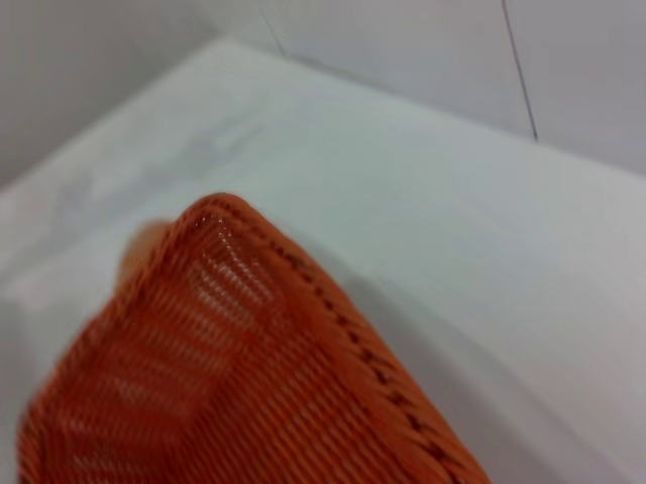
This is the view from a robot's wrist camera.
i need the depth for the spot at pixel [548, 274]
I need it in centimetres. about 38.1 centimetres
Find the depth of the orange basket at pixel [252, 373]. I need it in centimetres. about 40.9 centimetres
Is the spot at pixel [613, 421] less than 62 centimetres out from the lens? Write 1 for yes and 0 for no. 1
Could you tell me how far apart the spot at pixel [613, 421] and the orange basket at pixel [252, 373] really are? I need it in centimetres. about 21.7 centimetres
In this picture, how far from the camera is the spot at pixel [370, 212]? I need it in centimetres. about 48.7 centimetres
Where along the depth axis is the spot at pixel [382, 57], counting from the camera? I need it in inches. about 22.2 inches
